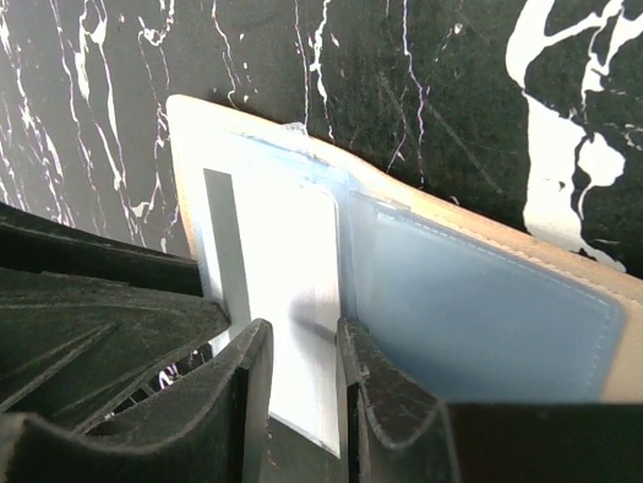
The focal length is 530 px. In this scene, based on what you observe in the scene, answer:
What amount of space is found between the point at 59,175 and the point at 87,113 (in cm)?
8.3

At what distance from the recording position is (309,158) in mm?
138

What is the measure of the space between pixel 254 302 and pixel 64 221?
22.4 centimetres

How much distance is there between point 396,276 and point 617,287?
0.165 ft

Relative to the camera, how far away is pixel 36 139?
33.0 centimetres

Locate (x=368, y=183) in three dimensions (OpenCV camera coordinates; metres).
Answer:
(0.011, -0.013, 0.124)

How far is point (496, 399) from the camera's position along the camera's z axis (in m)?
0.117

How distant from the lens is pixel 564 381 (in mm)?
101

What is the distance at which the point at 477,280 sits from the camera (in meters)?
0.109

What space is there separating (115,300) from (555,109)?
125 millimetres

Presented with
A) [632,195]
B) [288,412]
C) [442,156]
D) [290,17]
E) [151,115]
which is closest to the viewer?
[632,195]

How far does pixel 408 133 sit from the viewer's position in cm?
11.7

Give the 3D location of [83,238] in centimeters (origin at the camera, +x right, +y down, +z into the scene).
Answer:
(-7.8, -0.1, 17.6)

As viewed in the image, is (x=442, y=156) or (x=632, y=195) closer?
(x=632, y=195)

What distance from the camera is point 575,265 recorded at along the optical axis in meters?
0.092

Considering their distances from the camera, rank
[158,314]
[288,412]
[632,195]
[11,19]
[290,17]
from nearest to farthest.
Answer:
[632,195], [290,17], [158,314], [288,412], [11,19]

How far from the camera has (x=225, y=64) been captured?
160 millimetres

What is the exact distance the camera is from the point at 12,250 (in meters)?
0.167

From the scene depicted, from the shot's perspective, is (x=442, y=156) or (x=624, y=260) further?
(x=442, y=156)

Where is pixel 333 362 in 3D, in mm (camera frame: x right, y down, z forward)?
(4, 36, 156)

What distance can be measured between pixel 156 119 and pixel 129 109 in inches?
0.92

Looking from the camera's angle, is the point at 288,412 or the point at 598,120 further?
the point at 288,412
